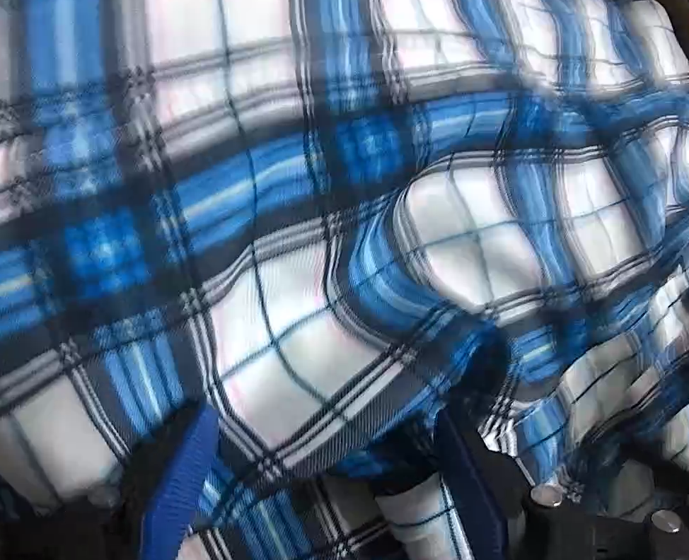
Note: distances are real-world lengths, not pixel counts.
### How far apart, point to point, are the spot at [546, 526] and the spot at [540, 511]?
4mm

### Compared to the spot at [654, 531], how much farther from the lens is the spot at [209, 533]?
A. 43mm B. 25mm
A

### At what distance from the camera does the spot at [540, 511] appear?
A. 38mm B. 68mm
B

### Say the depth of the spot at [496, 490].
A. 77mm B. 111mm C. 53mm
A

### Less than 220mm from the camera: is that where the spot at [414, 503] is?
A. No B. Yes
B

### Depth reading at the spot at [263, 496]?
A. 110mm B. 64mm
A

### What distance separates the spot at [546, 526] from the camera?
A. 38mm B. 64mm C. 176mm D. 106mm
B

